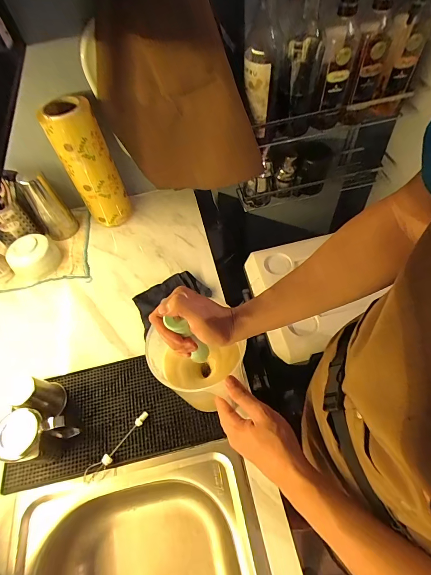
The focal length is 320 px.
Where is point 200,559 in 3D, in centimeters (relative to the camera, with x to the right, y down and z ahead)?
(-2.7, 49.9, 58.6)

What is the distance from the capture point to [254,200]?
0.894m

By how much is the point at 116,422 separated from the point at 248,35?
30.10 inches

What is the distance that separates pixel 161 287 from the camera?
746 mm

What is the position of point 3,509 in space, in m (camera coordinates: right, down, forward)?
(-0.357, 0.373, 0.538)

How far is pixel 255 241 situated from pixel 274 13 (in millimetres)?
663

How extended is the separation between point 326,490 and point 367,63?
0.750 m

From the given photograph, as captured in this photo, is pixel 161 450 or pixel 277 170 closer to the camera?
pixel 161 450

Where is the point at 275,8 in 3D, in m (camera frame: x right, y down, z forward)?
(0.108, -0.498, 0.570)

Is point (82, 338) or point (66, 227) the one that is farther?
point (66, 227)

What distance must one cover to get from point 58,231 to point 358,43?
2.688 ft

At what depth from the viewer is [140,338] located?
0.697 meters

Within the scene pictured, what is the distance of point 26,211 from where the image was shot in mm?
808

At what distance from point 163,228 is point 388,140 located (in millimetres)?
674

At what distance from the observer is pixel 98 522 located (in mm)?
592

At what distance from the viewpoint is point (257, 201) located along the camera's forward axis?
0.899 meters

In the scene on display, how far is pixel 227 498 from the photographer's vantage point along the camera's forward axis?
21.38 inches

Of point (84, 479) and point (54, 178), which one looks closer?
point (84, 479)

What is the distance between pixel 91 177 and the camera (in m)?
0.760

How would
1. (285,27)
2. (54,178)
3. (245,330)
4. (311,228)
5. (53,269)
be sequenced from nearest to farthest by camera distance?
(245,330) < (285,27) < (53,269) < (54,178) < (311,228)

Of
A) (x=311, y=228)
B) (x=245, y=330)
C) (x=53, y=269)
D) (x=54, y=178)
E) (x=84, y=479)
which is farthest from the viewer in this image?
(x=311, y=228)

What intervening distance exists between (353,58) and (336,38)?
50 millimetres

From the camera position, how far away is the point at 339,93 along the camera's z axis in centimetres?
68.1
